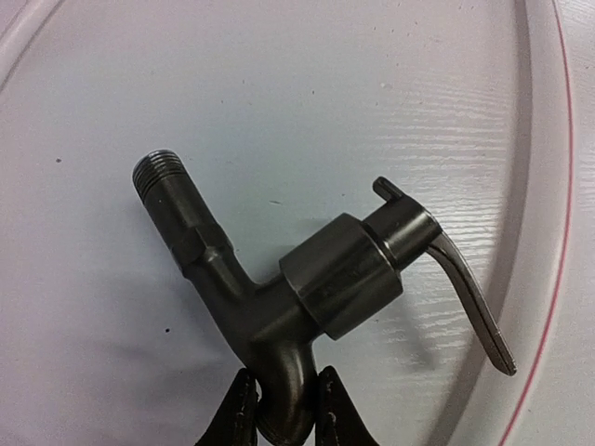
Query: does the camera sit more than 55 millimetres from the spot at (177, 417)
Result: yes
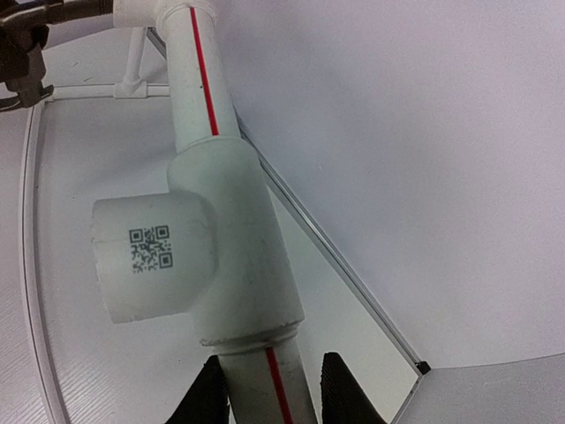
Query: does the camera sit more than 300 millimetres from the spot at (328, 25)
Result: yes
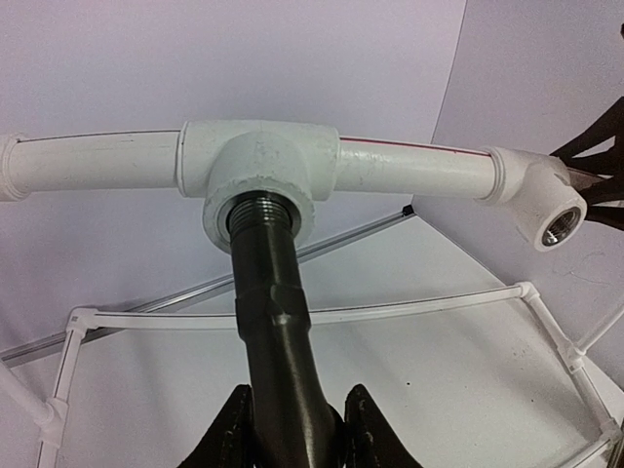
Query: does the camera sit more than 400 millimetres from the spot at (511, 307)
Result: yes
